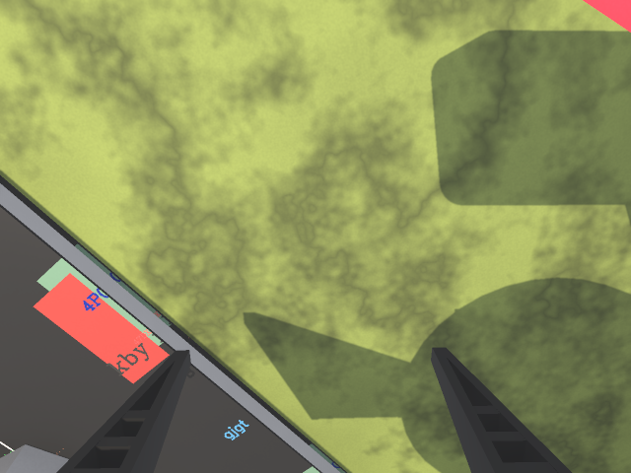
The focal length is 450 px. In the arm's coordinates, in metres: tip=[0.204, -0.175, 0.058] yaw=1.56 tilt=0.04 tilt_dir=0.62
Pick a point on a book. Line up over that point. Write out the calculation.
Book: pixel (106, 353)
Where the gripper would land: (308, 293)
Gap right in the image ≈ -0.068 m
Gap up in the image ≈ -0.014 m
Image right, in the arm's axes = (cos(yaw), sin(yaw)) = (cos(1.56), sin(1.56)) = (0.011, 1.000)
Image up, in the arm's axes = (-sin(yaw), cos(yaw)) = (-1.000, 0.011)
Move = gap right × image right + gap up × image up = -0.068 × (0.011, 1.000) + (-0.014) × (-1.000, 0.011) = (0.013, -0.068) m
New position = tip + move = (0.204, -0.175) + (0.013, -0.068) = (0.217, -0.243) m
Length of the move = √(0.013² + (-0.068)²) = 0.069 m
Lined up to begin with (within 0.02 m)? 0.069 ≥ 0.02, so no
